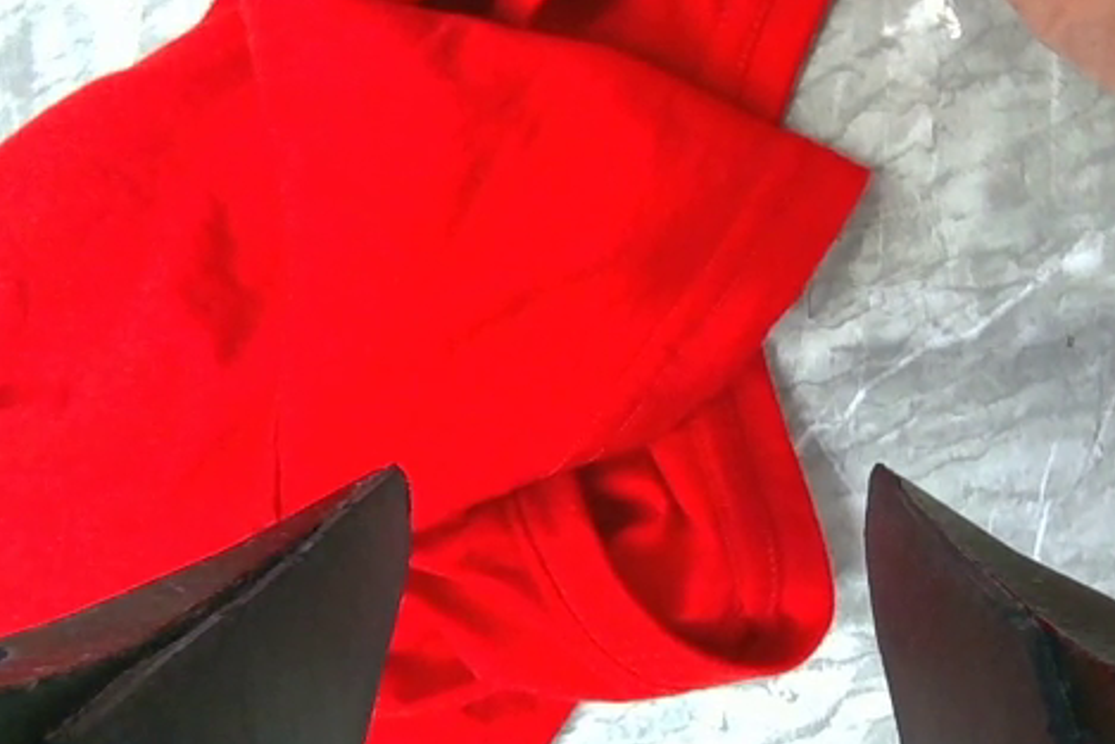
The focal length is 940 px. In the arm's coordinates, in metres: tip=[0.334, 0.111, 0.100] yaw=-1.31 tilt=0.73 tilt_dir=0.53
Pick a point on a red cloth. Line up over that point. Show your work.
Red cloth: at (460, 207)
Going straight down, the gripper lands at: (721, 403)
Gap right in the image: about -0.050 m
Gap up in the image: about 0.045 m
Image right, in the arm's axes = (cos(yaw), sin(yaw)) = (cos(-1.31), sin(-1.31)) = (0.258, -0.966)
Image up, in the arm's axes = (-sin(yaw), cos(yaw)) = (0.966, 0.258)
Move = gap right * image right + gap up * image up = -0.050 * (0.258, -0.966) + 0.045 * (0.966, 0.258) = (0.031, 0.060) m
Target = tip + move = (0.334, 0.111) + (0.031, 0.060) = (0.365, 0.171) m
Distance to move = sqrt(0.031^2 + 0.060^2) = 0.068 m
Already lined up (within 0.02 m)? 0.068 >= 0.02, so no
